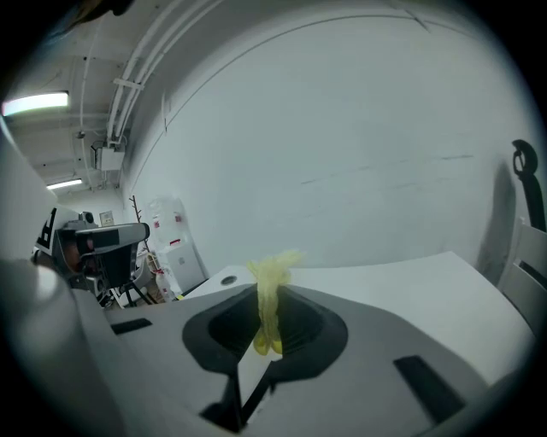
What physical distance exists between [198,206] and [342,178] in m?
1.056

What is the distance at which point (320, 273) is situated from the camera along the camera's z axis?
0.385 meters

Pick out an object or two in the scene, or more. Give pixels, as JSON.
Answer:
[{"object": "yellow cloth", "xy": [271, 277]}]

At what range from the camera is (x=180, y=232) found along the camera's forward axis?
1.123 metres

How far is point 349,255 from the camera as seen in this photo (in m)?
0.589

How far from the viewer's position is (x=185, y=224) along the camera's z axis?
3.758 feet

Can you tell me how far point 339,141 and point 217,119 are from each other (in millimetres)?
823

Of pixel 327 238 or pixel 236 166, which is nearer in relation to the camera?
pixel 327 238

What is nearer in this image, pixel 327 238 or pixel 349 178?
pixel 349 178

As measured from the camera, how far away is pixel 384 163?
0.440 metres

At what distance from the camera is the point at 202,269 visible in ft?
3.886

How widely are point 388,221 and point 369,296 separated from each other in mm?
435

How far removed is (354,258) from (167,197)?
156.7 centimetres

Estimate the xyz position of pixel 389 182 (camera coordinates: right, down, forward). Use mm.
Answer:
(524, -163, 447)

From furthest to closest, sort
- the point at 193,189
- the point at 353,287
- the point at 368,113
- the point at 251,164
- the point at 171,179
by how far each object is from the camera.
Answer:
the point at 171,179
the point at 193,189
the point at 251,164
the point at 368,113
the point at 353,287

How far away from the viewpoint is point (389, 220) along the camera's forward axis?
0.478 meters

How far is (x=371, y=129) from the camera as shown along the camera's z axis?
426mm

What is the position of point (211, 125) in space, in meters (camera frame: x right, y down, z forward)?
(-0.444, -0.693, 0.779)
